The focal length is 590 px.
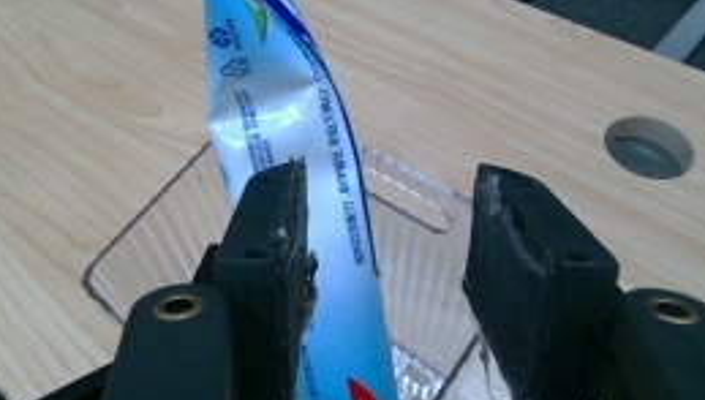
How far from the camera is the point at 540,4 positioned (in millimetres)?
1514

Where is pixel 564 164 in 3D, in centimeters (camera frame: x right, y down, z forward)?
(12.1, -2.0, 34.0)

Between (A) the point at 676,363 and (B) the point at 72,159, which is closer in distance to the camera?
(A) the point at 676,363

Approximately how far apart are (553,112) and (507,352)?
0.998ft

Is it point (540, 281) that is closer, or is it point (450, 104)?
point (540, 281)

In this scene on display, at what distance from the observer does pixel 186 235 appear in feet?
0.680

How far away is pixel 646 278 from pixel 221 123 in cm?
22.5

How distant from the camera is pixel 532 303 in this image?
0.262ft

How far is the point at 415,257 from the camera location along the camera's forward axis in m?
0.218

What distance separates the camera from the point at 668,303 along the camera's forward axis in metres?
0.072

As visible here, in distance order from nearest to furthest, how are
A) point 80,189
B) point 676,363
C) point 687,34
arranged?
1. point 676,363
2. point 80,189
3. point 687,34

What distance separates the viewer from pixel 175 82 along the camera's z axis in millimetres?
391

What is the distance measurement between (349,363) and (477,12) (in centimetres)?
31.3

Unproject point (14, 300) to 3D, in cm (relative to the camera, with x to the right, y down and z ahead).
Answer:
(-17.0, 5.1, 29.4)

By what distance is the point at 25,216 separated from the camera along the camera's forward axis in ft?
1.070

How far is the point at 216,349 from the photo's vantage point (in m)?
0.064

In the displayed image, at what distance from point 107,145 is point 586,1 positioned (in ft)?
4.781

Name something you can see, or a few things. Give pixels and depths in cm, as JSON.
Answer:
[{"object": "tube", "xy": [276, 82], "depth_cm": 17.7}, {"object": "box", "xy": [161, 235], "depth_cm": 19.9}]
